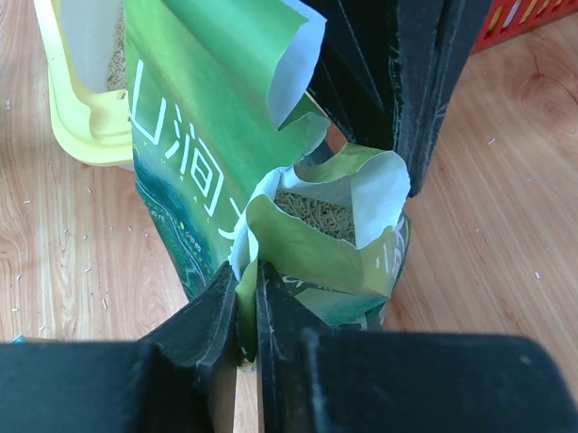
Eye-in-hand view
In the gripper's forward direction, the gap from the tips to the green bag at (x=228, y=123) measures 40 mm.
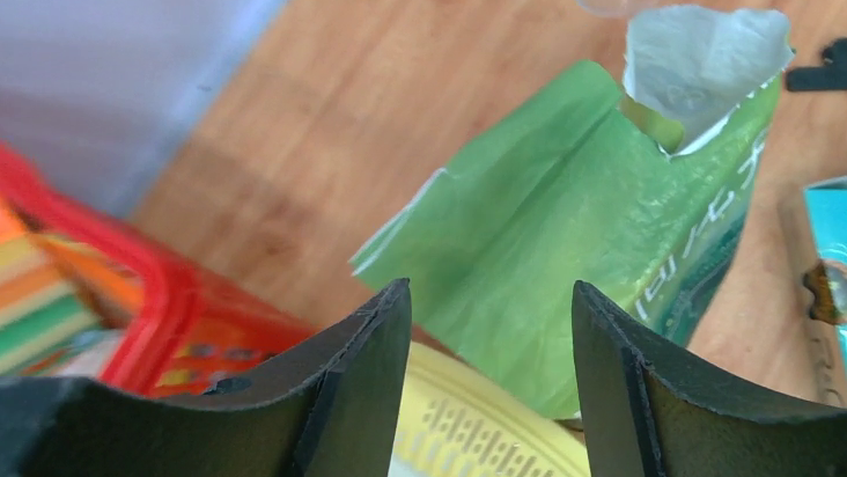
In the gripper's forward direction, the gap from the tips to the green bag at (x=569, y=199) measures 59 mm.
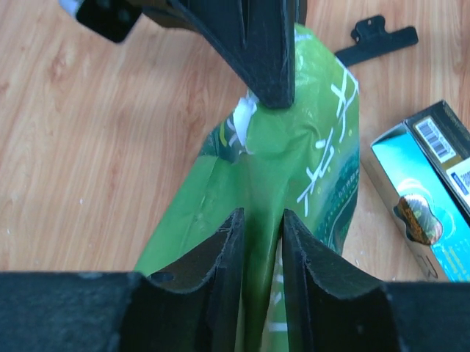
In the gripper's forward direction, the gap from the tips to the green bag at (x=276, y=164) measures 16 mm.
